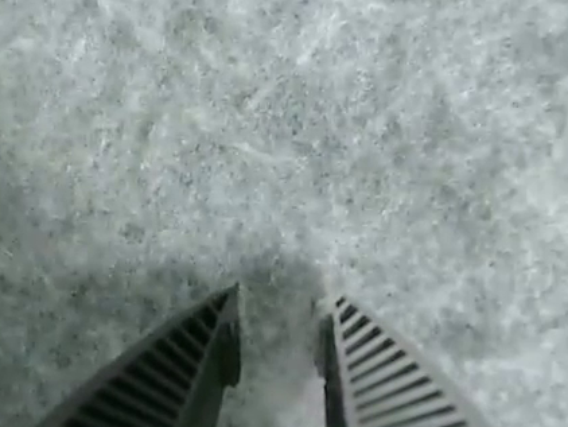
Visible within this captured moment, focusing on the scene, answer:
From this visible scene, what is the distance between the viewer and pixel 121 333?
13.4cm

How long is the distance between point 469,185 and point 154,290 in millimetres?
71

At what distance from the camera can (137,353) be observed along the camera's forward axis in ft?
0.347

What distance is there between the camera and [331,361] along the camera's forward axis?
4.24 inches

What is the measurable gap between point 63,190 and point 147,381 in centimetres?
5.7

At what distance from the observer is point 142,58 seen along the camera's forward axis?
0.138 metres

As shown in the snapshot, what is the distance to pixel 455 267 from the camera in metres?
0.126

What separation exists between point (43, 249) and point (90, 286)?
0.047 feet

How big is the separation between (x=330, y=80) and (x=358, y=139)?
0.014 m

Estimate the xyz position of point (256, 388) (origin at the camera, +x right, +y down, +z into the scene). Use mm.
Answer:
(-6, 37, 130)

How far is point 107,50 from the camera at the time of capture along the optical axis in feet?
0.456

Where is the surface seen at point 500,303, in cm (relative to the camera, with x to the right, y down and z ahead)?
(4.3, 1.8, 12.4)

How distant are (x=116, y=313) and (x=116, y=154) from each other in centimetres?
3.6

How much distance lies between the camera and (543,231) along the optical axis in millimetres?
124

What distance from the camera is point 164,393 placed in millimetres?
99

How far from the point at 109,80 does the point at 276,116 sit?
4.0cm

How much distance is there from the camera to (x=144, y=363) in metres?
0.104

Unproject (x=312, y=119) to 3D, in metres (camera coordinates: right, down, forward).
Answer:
(0.006, -0.020, 0.131)
